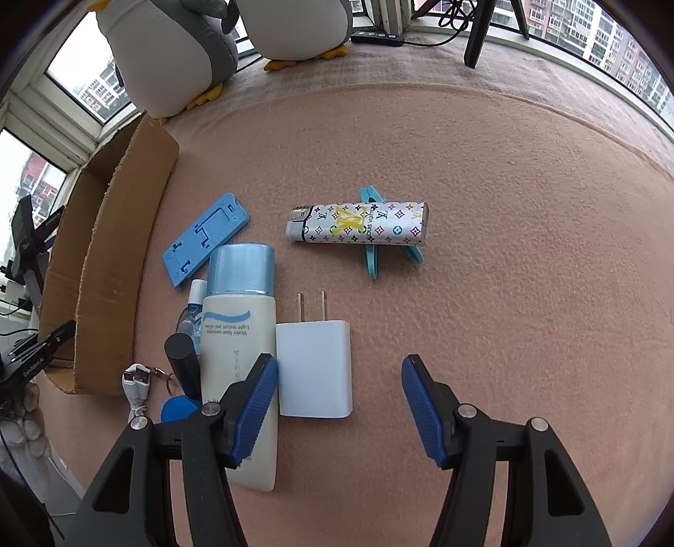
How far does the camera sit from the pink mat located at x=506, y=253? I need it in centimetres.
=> Depth: 13 centimetres.
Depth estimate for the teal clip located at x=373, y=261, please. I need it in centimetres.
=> Maybe 14 centimetres.
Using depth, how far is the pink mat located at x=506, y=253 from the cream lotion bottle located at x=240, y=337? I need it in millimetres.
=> Straight line: 157 millimetres.
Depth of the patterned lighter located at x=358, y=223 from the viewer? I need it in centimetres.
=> Maybe 13 centimetres.
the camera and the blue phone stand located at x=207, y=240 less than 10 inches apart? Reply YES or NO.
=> YES
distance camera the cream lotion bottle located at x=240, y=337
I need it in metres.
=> Maybe 0.12 metres.
